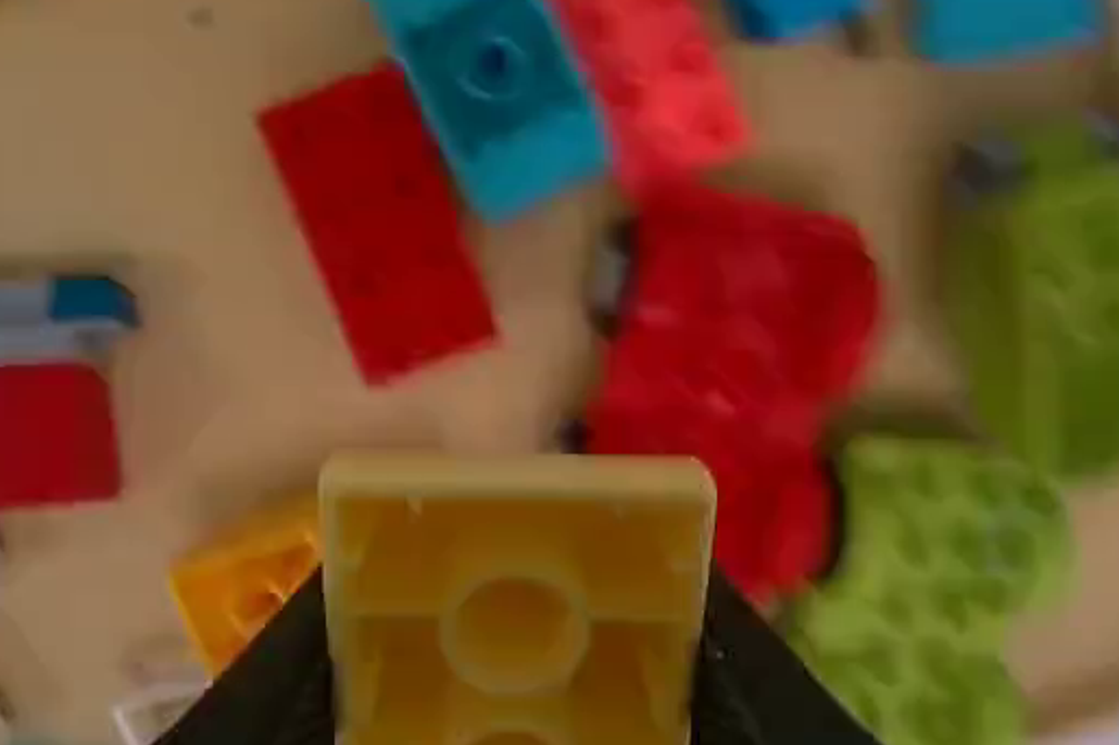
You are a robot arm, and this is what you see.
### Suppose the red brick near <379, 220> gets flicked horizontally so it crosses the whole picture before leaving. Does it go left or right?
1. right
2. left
1.

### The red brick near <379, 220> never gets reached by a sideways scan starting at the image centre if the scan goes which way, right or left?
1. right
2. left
1.

